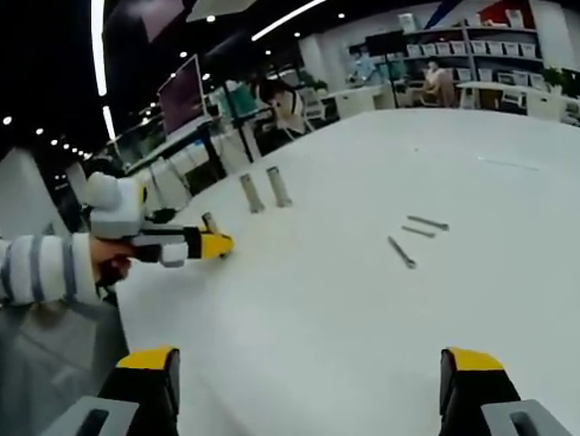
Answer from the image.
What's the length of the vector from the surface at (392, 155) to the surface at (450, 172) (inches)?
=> 6.1 in.
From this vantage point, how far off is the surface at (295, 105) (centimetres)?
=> 232.2 cm.
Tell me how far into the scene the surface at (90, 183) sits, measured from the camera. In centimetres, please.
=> 21.0 cm.
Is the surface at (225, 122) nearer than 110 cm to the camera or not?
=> No.
